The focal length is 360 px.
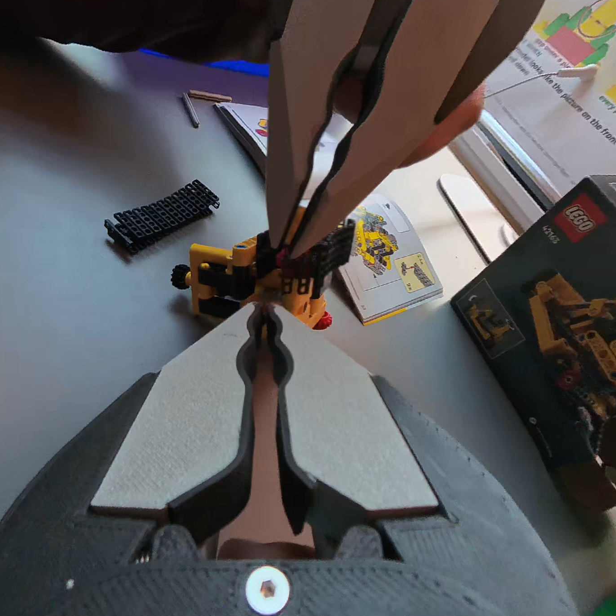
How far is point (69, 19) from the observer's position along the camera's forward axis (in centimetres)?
23.3

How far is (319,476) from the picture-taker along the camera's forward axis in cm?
6.8

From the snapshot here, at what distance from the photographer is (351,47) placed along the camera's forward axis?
0.127m

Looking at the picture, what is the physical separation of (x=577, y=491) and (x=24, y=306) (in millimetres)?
350

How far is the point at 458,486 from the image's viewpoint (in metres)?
0.069

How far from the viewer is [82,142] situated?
0.236 m

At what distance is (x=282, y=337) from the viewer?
0.111 meters

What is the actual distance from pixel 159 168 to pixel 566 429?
1.051ft

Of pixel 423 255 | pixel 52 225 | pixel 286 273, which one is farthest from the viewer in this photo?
pixel 423 255

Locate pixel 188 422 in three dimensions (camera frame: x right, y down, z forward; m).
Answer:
(-0.027, 0.026, 0.076)

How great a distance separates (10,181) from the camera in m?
0.194

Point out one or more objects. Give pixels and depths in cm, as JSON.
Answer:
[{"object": "printed sheet", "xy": [606, 72], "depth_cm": 31.6}, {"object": "open instruction booklet", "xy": [390, 278], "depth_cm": 29.1}, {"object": "black track strip", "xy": [163, 212], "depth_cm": 22.1}, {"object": "lego box", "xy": [582, 329], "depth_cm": 23.4}]

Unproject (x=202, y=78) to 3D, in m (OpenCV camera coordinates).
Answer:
(-0.103, -0.211, 0.351)

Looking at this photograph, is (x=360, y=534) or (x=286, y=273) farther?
(x=286, y=273)

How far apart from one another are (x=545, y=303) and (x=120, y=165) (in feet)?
0.954

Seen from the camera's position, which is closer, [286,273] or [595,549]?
[286,273]

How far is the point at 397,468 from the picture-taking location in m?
0.072

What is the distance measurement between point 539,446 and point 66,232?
13.02 inches
